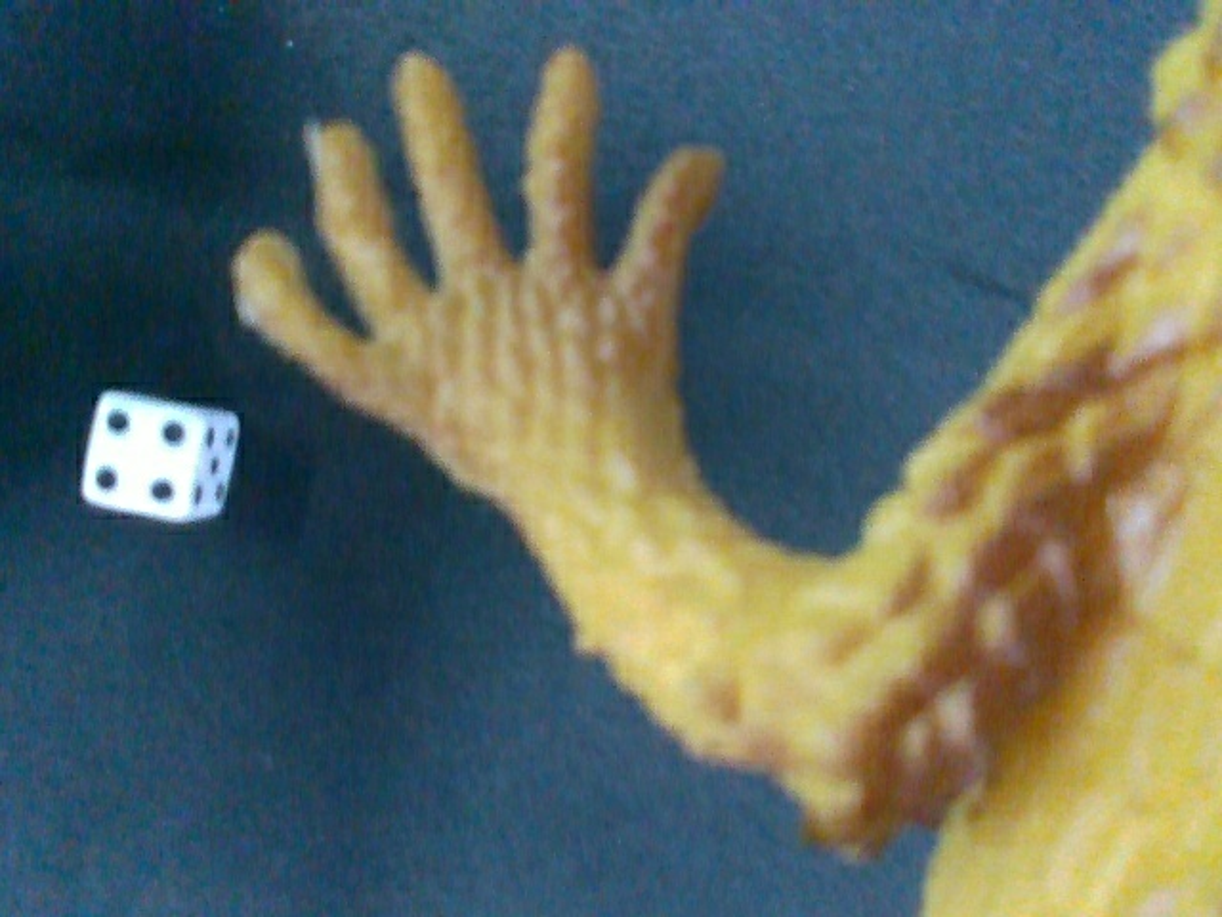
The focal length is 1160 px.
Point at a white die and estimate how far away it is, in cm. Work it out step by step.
Position in the image: (159, 457)
Opposite edges: (148, 515), (170, 401)
Apparent size = sqrt((170 - 148)**2 + (515 - 401)**2) = 116 px
Actual size ~ 1.7 cm
Distance from the camera = focal length * actual size / apparent size = 1160 * 1.7 / 116 = 17.0 cm
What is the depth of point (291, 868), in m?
0.185
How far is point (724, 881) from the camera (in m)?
0.183
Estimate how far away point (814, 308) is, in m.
0.183
